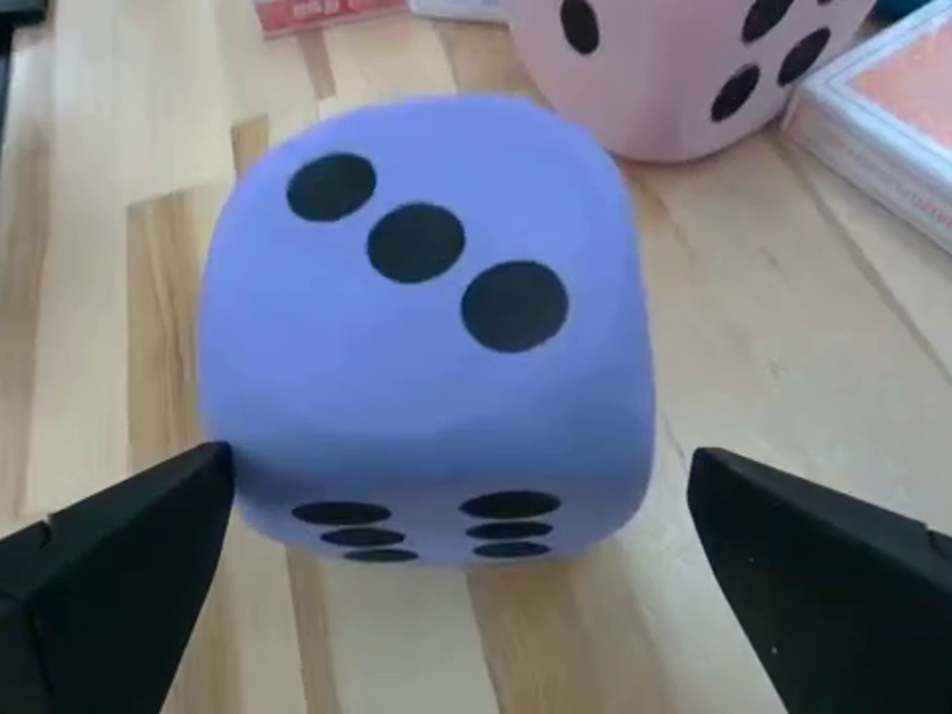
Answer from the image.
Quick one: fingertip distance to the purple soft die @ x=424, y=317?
29 mm
